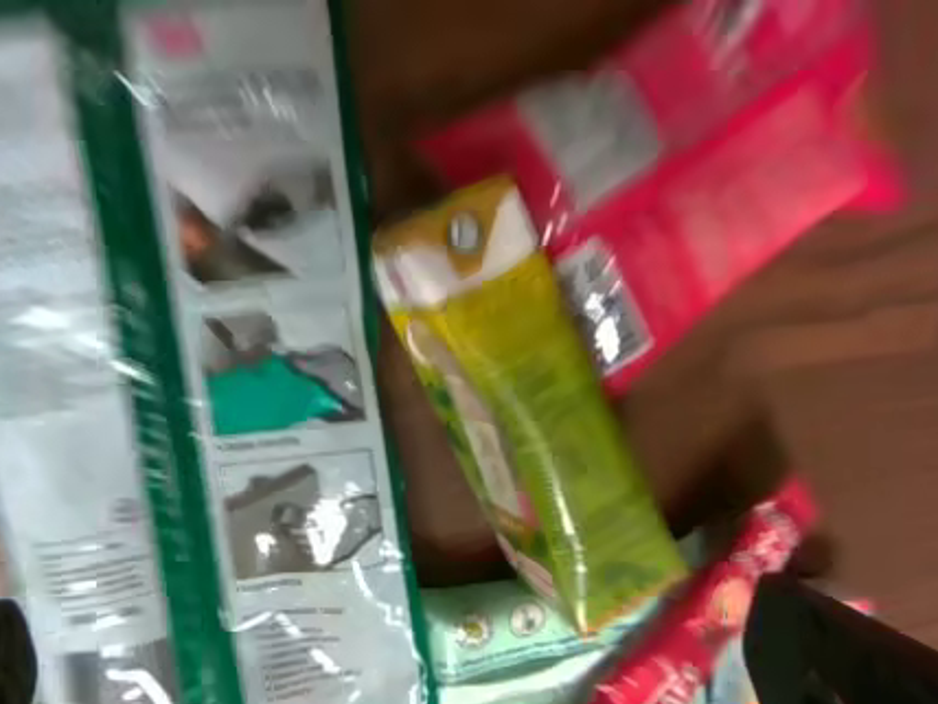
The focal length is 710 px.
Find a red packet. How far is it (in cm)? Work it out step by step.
Position in the image: (643, 698)
Opposite edges: (657, 621), (714, 663)
Apparent size = √((714 - 657)² + (663 - 621)²) = 71 px
True size ≈ 2.4 cm
Distance from the camera = focal length · true size / apparent size = 710 · 2.4 / 71 = 24.0 cm
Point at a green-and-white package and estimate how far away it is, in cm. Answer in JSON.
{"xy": [136, 145], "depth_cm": 21.8}
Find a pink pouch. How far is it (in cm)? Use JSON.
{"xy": [680, 154], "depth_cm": 22.6}
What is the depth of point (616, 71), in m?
0.224
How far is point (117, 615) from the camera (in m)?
0.232
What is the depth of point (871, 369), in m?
0.283
